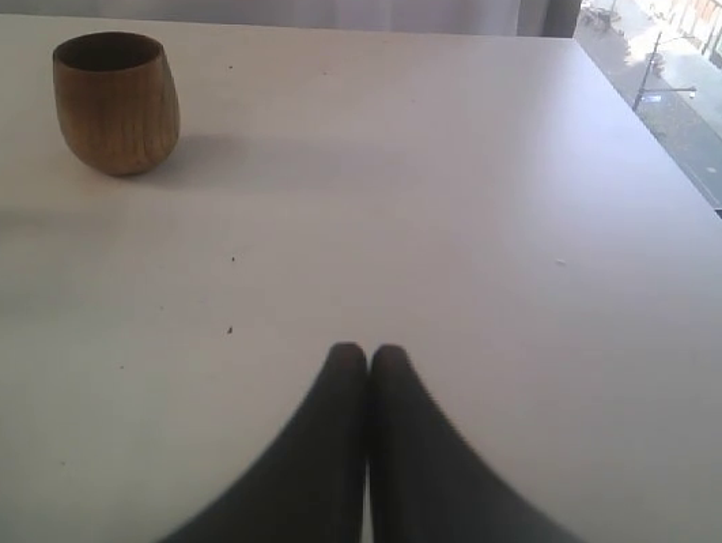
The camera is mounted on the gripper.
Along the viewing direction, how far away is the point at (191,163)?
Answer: roughly 479 millimetres
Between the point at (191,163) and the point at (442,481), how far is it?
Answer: roughly 434 millimetres
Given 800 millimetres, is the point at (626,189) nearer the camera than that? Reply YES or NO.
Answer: YES
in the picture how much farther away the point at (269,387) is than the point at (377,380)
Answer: roughly 219 millimetres
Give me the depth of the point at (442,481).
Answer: roughly 77 millimetres
